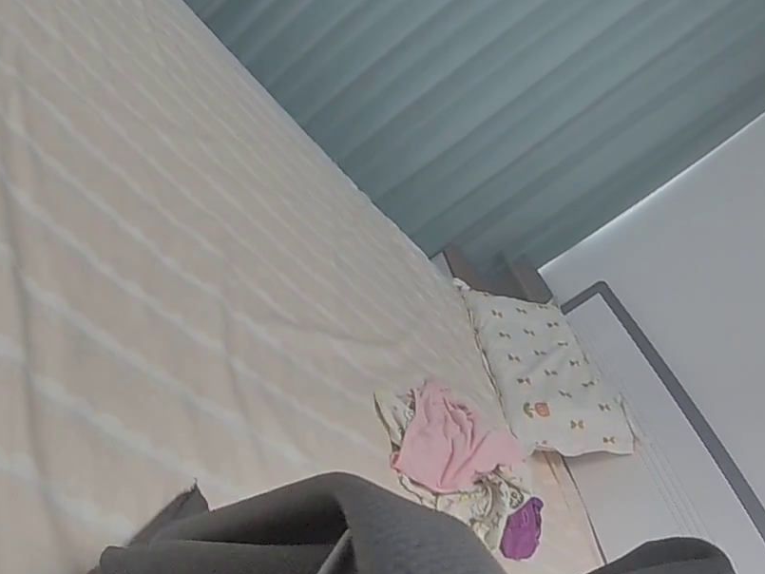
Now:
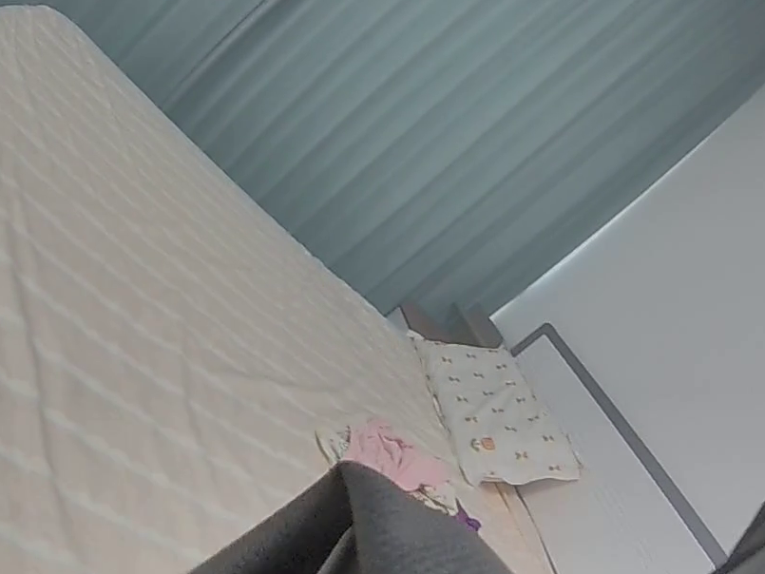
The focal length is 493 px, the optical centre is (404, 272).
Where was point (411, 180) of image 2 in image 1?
[469, 114]
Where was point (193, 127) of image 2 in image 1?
[233, 39]
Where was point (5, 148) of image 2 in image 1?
[7, 31]
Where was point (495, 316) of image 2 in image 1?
[544, 269]
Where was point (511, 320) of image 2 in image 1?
[562, 275]
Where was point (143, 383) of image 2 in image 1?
[173, 336]
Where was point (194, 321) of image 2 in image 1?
[235, 256]
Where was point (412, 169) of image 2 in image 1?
[471, 103]
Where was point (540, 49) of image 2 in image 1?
out of view
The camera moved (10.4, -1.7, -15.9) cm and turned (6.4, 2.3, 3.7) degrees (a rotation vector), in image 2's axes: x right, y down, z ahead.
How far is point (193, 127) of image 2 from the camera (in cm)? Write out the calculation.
In image 1: (233, 39)
Lens distortion: too large to triangulate
Estimated depth ≈ 171.9 cm
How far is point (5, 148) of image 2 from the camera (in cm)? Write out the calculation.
In image 1: (7, 31)
Lens distortion: too large to triangulate
Estimated depth ≈ 64.8 cm
